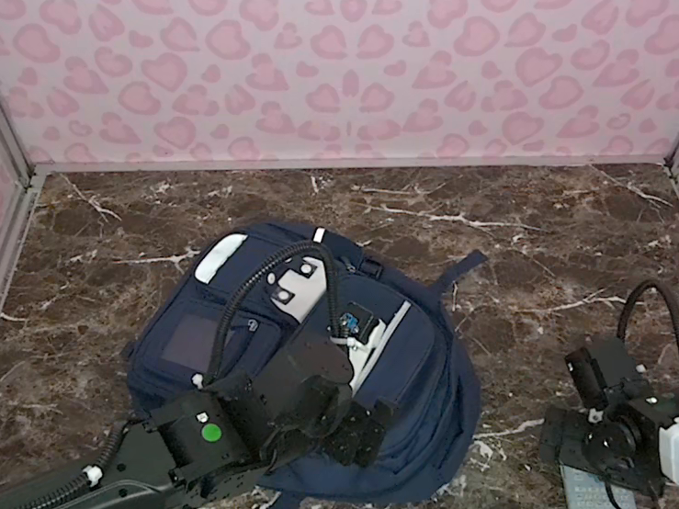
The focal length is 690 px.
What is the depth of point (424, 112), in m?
1.185
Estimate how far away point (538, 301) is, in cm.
104.8
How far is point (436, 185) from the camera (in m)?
1.205
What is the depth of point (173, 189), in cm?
120.4
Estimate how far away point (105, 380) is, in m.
0.970
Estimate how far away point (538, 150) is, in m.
1.258
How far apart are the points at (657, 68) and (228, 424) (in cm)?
95.0
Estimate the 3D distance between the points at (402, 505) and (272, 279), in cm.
33.1
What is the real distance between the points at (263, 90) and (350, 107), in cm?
15.2
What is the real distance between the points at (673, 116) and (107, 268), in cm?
98.8
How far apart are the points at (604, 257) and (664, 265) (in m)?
0.092
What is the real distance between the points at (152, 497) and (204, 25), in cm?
75.8
